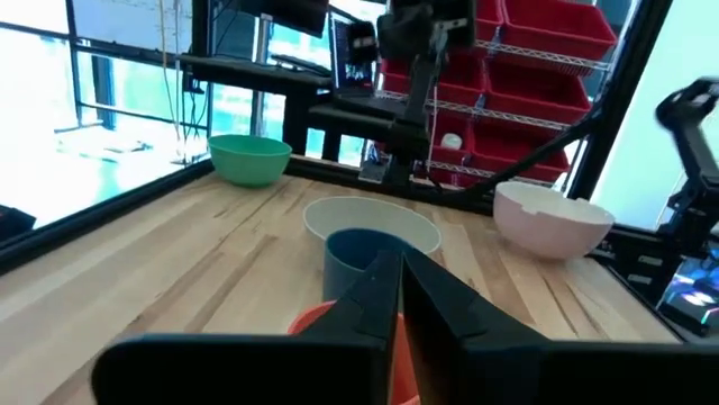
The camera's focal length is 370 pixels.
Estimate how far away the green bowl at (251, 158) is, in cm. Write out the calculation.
Real span ~ 13.2 cm
Opposite edges: (212, 157), (287, 165)
Span in pixels = sqrt((287 - 212)**2 + (165 - 157)**2) = 75 px
Distance = focal length * real span / span in pixels = 370 * 13.2 / 75 = 65.1 cm
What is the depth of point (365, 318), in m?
0.064
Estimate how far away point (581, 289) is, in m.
0.515
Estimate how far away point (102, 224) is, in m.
0.450
